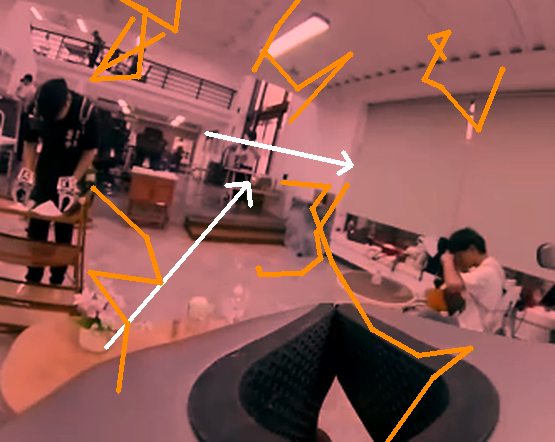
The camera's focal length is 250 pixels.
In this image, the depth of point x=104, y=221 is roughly 3.23m.
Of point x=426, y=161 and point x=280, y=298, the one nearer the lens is point x=280, y=298.
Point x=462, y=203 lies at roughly 2.40m from the camera.
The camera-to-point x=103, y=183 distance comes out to 3.85m.
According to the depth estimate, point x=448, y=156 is 2.53m from the camera.
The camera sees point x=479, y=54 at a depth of 1.78m.
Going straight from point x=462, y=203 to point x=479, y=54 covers 1.71m.
